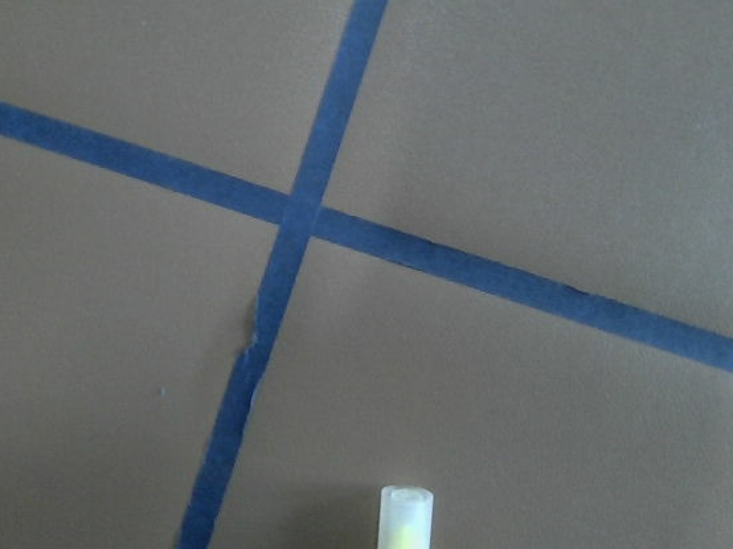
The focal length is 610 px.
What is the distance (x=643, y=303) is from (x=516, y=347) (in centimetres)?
4.2

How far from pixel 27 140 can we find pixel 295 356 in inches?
4.31

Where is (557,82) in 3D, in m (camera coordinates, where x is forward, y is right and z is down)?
(0.196, 0.060, -0.061)

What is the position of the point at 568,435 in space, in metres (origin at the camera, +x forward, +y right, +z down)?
(0.194, 0.064, 0.051)

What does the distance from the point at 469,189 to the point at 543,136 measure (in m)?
0.029

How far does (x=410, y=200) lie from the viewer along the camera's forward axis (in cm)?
19.4

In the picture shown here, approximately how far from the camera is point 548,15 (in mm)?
196

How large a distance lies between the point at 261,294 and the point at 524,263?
0.084 meters

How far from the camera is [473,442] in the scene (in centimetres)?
19.4

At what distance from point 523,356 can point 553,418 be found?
22 millimetres

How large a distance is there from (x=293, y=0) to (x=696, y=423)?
0.185 metres

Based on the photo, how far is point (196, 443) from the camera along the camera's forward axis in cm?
19.2

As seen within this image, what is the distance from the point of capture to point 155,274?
0.631 feet

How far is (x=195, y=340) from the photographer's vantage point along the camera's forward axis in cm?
19.2

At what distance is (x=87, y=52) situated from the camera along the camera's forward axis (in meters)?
0.193

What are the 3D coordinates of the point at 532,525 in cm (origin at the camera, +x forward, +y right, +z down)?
(19.4, 5.3, 8.0)

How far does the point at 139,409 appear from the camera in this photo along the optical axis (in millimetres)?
192

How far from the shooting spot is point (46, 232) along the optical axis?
192 mm
